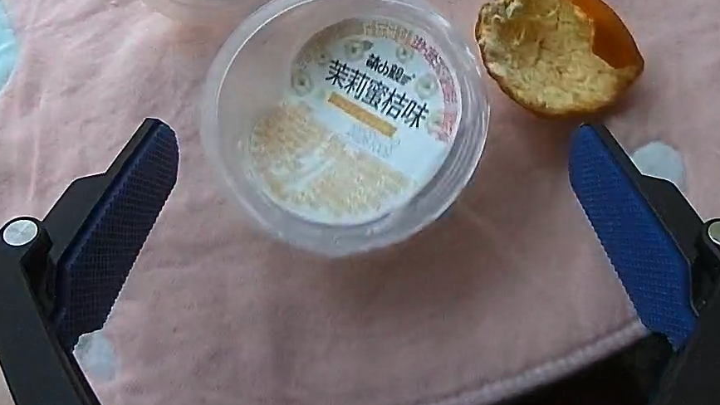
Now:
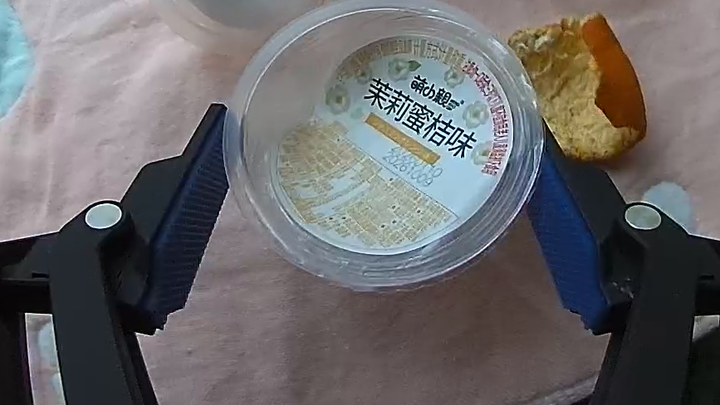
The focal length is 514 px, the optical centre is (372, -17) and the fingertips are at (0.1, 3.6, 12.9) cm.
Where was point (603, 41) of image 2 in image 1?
out of view
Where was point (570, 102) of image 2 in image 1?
[554, 61]
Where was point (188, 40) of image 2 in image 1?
[165, 14]
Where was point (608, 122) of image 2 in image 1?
[607, 72]
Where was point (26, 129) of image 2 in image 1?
[13, 114]
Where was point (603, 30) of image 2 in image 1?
out of view
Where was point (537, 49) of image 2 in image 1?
[510, 16]
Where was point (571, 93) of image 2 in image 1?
[551, 53]
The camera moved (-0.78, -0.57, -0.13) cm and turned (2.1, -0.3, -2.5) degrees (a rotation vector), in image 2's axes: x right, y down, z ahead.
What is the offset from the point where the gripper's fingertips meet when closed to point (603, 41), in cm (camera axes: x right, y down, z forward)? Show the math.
Same point in image 1: out of view, so can't triangulate
Depth ≈ 13.8 cm
Right of the camera ≈ 6.7 cm
Down from the camera ≈ 1.7 cm
Offset = (right, down, depth) - fingertips = (6.7, 1.7, 13.8) - (0.1, 3.6, 12.9) = (6.6, -1.9, 0.9) cm
Between the fingers? no
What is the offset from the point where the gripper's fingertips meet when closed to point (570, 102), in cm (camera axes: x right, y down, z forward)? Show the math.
Same point in image 1: (554, 61)
Lens distortion: too large to triangulate
Depth ≈ 13.5 cm
Right of the camera ≈ 5.6 cm
Down from the camera ≈ 3.4 cm
Offset = (right, down, depth) - fingertips = (5.6, 3.4, 13.5) - (0.1, 3.6, 12.9) = (5.5, -0.2, 0.6) cm
Between the fingers? no
